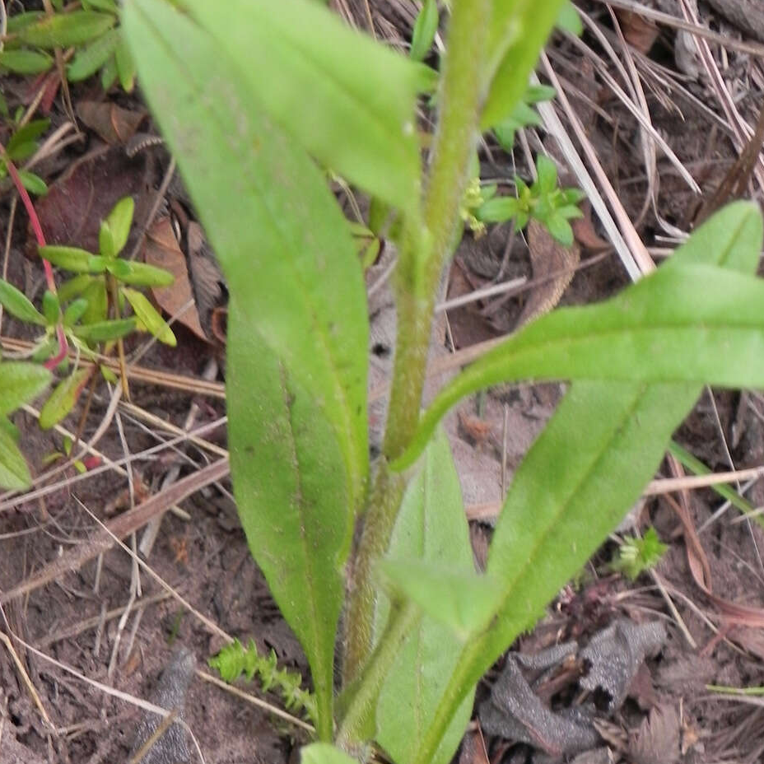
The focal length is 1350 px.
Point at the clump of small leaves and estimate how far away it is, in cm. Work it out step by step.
Pixel: (90, 305)
Opposite edges: (39, 423), (132, 199)
Apparent span = √((132 - 39)² + (423 - 199)²) = 243 px
True span ≈ 4.4 cm
Distance from the camera = focal length × true span / apparent span = 1350 × 4.4 / 243 = 24.4 cm
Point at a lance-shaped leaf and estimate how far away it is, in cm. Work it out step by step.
Pixel: (272, 319)
Opposite edges: (171, 8), (329, 724)
Apparent span = √((329 - 171)² + (724 - 8)²) = 733 px
True span ≈ 10.8 cm
Distance from the camera = focal length × true span / apparent span = 1350 × 10.8 / 733 = 19.9 cm
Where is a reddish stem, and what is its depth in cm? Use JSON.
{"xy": [30, 219], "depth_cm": 25.4}
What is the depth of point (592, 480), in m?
0.232
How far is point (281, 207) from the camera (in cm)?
19.4
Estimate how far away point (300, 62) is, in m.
0.160
